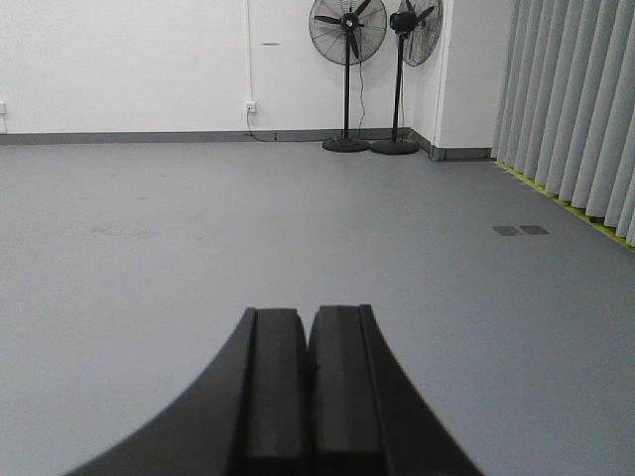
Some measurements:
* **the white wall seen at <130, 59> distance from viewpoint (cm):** 387
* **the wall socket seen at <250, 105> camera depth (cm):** 403
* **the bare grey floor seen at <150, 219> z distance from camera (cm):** 256
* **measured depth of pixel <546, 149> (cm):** 284
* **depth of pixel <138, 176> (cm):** 325
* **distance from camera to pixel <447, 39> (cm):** 326
